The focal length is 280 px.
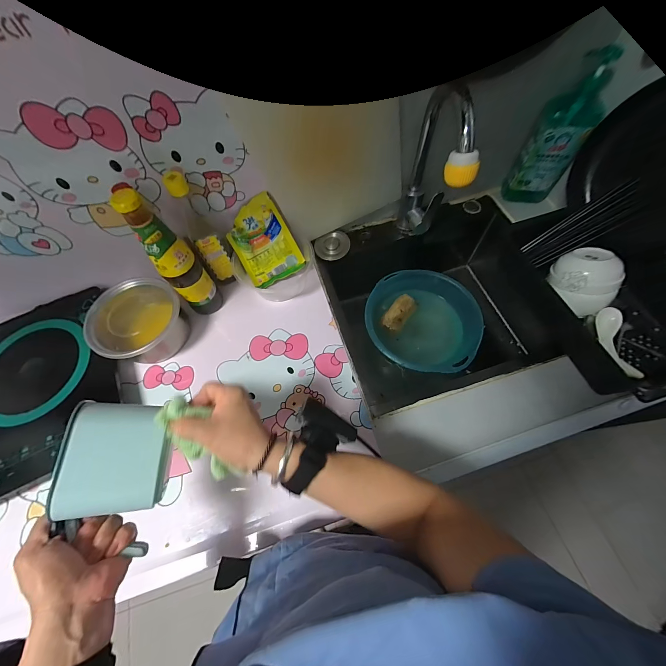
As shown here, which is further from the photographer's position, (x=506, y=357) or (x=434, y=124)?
(x=506, y=357)

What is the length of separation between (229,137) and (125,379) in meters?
0.470

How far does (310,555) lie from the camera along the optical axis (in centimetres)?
31.8

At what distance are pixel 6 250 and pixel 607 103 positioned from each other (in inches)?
42.25

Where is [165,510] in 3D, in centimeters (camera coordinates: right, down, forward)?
(-26.7, 28.2, 45.3)

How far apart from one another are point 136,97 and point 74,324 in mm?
428

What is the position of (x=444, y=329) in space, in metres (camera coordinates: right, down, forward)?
(0.273, -0.008, 0.697)

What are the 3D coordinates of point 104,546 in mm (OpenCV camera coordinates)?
(-220, 206, 274)

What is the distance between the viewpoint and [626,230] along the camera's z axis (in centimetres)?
54.4

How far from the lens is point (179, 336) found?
56.7cm

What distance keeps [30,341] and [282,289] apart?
48.9 centimetres

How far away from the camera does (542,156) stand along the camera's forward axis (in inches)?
23.21

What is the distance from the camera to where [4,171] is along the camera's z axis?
40.4 centimetres

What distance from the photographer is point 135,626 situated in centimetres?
37.8

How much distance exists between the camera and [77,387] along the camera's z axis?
50.8cm

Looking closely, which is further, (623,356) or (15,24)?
(623,356)

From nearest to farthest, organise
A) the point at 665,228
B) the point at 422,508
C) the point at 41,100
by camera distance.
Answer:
the point at 422,508
the point at 41,100
the point at 665,228

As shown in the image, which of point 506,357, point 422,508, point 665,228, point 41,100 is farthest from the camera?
point 506,357

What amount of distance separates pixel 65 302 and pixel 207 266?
31.8 cm

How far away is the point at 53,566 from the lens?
9.53 inches

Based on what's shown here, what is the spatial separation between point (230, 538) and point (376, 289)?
0.571m

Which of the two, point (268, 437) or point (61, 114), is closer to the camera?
point (268, 437)

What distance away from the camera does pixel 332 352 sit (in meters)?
0.559
